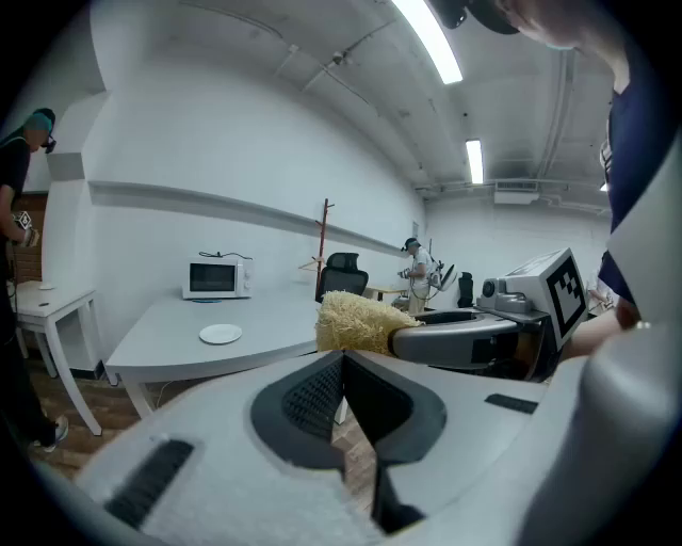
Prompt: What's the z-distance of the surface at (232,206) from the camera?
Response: 1.21 m

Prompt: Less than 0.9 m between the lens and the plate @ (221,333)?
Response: yes

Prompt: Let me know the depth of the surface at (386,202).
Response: 2.65 m

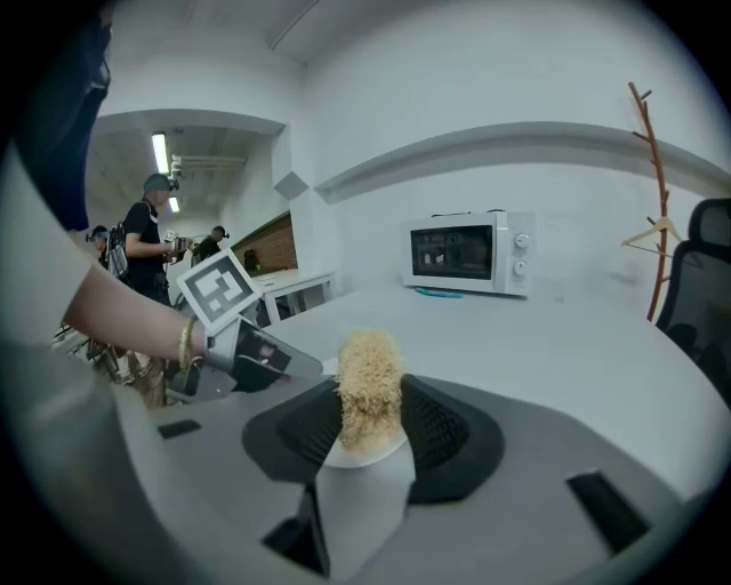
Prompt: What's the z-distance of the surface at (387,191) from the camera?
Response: 1.10 m

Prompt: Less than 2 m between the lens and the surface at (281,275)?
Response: yes

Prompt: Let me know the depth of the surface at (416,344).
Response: 0.31 m

